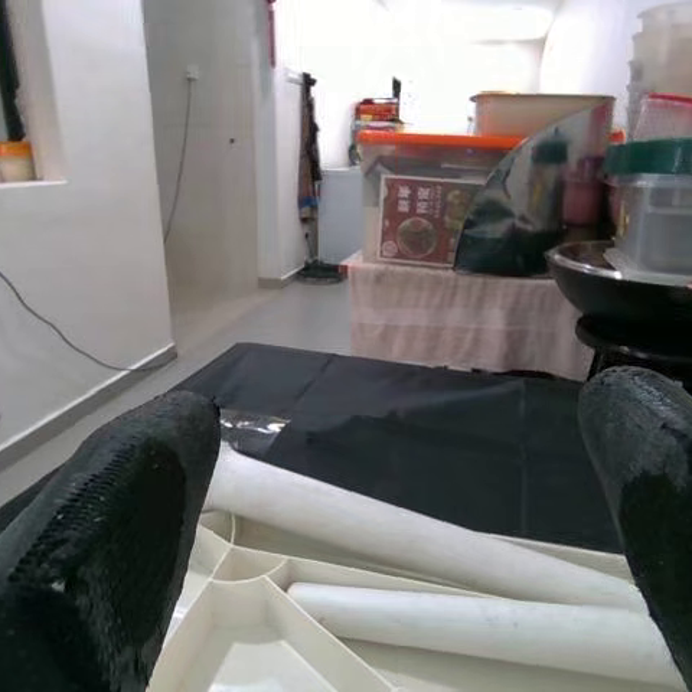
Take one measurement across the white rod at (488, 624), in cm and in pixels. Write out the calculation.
Actual size: about 3.1 cm
Opposite edges: (483, 658), (492, 599)
Apparent size = sqrt((492 - 483)^2 + (658 - 599)^2) = 60 px
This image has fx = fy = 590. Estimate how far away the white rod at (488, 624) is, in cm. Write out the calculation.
Depth = focal length * actual size / apparent size = 590 * 3.1 / 60 = 30.5 cm
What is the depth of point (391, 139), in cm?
117.6
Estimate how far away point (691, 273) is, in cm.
82.6
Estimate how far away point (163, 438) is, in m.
0.079
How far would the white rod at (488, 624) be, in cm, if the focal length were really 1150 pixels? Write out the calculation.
Depth = focal length * actual size / apparent size = 1150 * 3.1 / 60 = 59.4 cm
